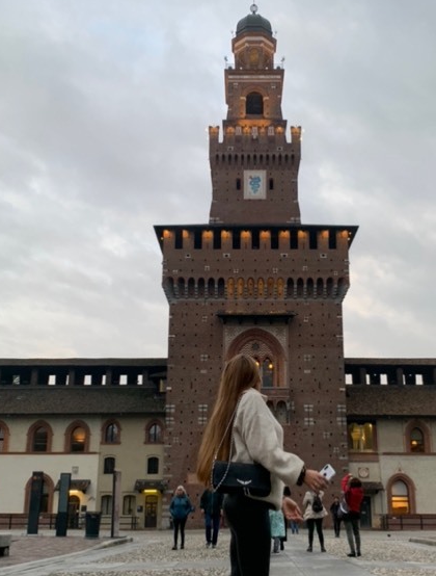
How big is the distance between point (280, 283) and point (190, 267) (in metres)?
6.09

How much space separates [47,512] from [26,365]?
35.0 ft

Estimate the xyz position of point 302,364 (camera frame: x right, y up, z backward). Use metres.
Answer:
(5.44, -4.90, -40.21)

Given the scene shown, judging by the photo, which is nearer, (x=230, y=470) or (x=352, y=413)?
(x=230, y=470)

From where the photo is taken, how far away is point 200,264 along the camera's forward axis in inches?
1670

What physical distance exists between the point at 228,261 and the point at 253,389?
3884 centimetres

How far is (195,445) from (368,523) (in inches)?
481

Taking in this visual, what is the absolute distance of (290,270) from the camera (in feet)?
139

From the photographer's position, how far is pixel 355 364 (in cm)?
4519

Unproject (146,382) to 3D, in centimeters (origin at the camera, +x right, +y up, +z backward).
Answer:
(-518, -689, -4624)

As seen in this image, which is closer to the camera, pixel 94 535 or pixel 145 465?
pixel 94 535

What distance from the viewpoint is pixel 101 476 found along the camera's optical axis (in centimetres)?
4196

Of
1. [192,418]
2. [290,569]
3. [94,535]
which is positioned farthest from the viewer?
[192,418]

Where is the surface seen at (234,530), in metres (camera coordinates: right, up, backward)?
(0.09, -1.32, -3.38)

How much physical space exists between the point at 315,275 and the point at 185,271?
8.62m

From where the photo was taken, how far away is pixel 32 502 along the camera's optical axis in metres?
27.6

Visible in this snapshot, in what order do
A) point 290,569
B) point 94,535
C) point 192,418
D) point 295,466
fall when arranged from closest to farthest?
point 295,466 → point 290,569 → point 94,535 → point 192,418

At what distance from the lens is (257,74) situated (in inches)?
2071

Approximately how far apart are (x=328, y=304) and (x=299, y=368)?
4.85 metres

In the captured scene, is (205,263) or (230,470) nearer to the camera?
(230,470)

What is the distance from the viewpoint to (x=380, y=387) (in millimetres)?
43925

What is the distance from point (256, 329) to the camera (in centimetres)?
4096

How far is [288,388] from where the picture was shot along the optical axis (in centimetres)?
3922
